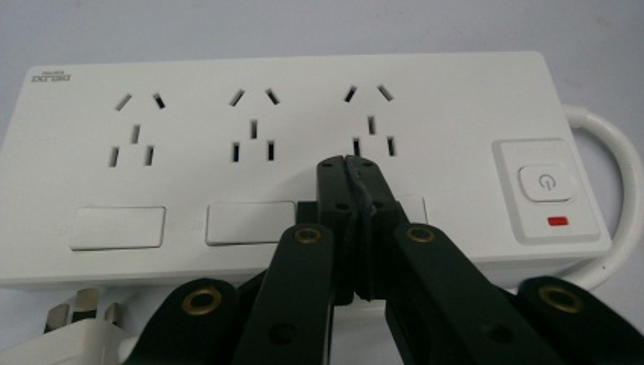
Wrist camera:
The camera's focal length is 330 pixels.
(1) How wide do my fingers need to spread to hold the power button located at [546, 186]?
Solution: 1.7 centimetres
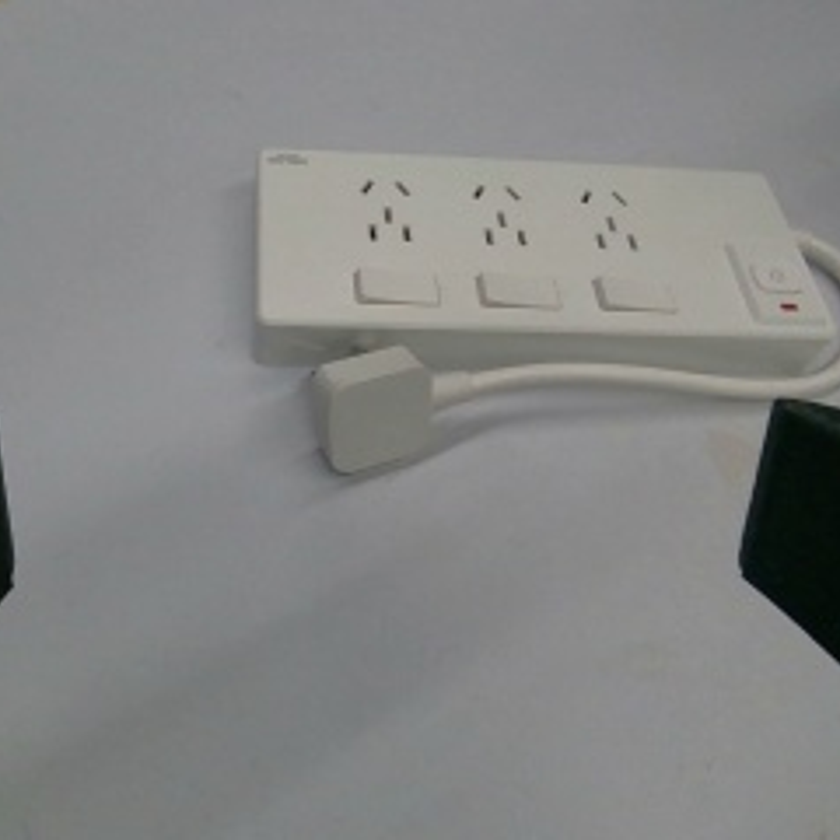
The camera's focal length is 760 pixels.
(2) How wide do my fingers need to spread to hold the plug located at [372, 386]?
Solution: 3.6 centimetres
